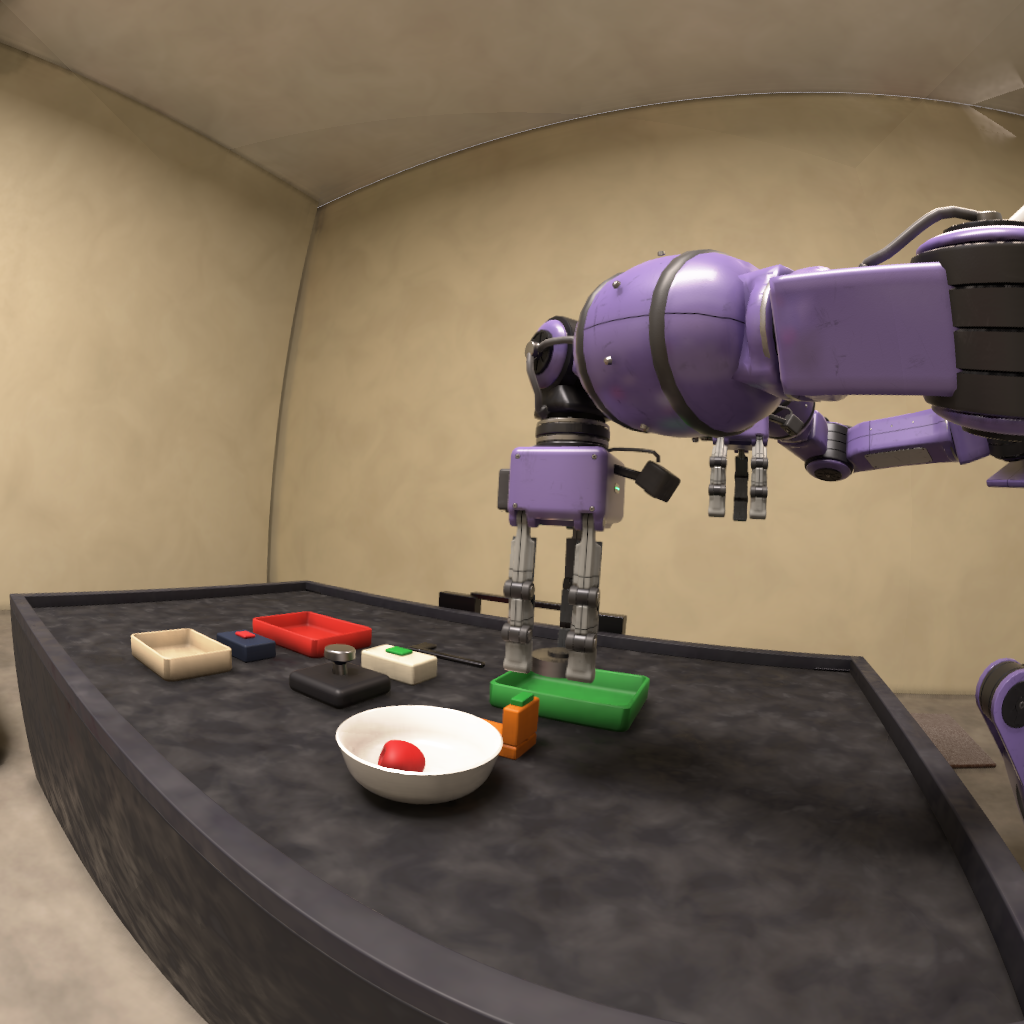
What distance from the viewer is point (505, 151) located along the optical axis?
8.423ft

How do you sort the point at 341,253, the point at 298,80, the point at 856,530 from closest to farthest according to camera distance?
the point at 856,530
the point at 298,80
the point at 341,253

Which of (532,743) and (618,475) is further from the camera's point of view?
(532,743)

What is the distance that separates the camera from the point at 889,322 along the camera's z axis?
0.171 m

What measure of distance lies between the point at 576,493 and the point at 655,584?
6.041 ft

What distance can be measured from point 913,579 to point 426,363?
8.584 ft

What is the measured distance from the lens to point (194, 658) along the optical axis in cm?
55.2

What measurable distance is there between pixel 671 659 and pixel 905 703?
4.723ft

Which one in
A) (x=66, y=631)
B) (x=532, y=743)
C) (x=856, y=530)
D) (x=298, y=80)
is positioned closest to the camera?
(x=532, y=743)

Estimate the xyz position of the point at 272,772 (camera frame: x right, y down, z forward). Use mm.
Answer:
(-210, 228, 372)

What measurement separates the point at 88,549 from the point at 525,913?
2908mm

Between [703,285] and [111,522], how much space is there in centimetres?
300.7

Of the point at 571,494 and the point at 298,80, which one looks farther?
the point at 298,80

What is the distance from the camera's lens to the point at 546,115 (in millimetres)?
2346

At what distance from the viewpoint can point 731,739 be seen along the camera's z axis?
0.505 meters

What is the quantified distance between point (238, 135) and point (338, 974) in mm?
3838

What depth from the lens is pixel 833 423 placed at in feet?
2.619

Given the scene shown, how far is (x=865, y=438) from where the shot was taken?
731 mm

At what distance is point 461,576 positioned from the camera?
100.22 inches

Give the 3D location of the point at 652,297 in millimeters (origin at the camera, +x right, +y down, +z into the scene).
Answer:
(79, -120, 261)

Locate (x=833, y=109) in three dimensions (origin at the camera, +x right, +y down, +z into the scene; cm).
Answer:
(168.1, -210.4, 168.2)

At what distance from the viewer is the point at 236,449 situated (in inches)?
115.61

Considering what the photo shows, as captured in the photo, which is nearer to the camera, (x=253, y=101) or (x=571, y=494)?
(x=571, y=494)
